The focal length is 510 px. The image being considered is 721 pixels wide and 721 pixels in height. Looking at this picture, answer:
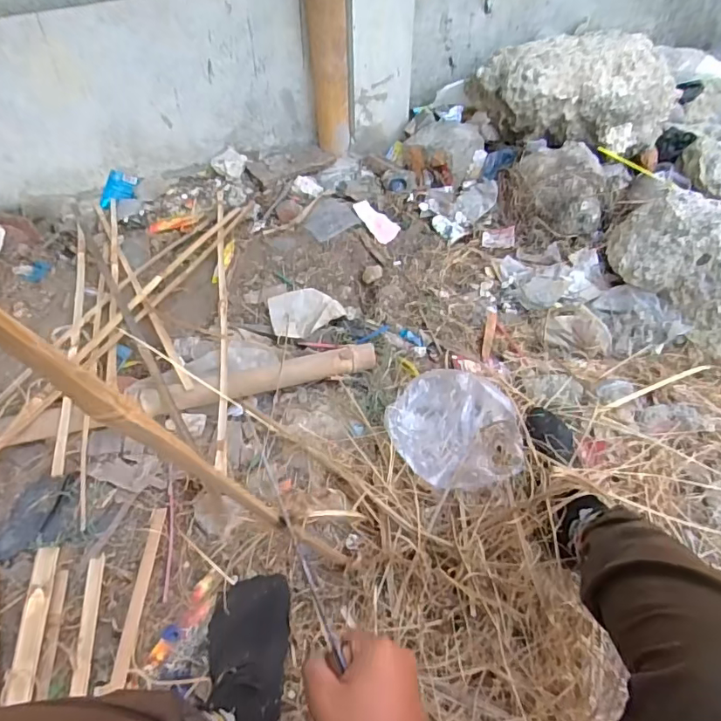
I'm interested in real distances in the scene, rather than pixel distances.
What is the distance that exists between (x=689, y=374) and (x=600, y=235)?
366 mm

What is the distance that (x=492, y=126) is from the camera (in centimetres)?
127.0

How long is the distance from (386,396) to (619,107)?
831mm

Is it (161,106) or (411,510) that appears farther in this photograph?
(161,106)

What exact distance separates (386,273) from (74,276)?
2.235 ft

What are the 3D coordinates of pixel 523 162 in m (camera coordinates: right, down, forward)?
(0.378, -0.459, 1.172)

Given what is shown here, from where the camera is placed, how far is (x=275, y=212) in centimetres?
122.5

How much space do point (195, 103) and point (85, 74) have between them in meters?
0.235

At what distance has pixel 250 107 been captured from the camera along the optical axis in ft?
4.193

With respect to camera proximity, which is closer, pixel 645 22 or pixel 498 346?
pixel 498 346

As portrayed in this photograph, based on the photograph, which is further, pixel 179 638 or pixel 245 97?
pixel 245 97

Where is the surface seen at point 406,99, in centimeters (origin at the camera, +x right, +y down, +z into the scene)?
(12.2, -69.8, 134.9)

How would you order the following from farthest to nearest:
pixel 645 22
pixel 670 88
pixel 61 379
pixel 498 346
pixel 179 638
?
pixel 645 22 → pixel 670 88 → pixel 498 346 → pixel 179 638 → pixel 61 379

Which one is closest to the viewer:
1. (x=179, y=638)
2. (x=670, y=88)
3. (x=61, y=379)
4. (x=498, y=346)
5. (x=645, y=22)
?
(x=61, y=379)

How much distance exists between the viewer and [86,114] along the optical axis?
1.160 metres

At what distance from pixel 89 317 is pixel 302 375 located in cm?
45.9

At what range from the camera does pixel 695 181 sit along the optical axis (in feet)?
3.716

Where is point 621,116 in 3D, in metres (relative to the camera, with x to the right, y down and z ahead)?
(0.577, -0.539, 1.116)

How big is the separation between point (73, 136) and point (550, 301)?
1.144 m

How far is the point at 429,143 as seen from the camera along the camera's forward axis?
1279 millimetres

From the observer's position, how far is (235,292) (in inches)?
43.20

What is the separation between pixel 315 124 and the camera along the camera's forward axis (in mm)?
1337

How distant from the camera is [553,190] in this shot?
1115 millimetres
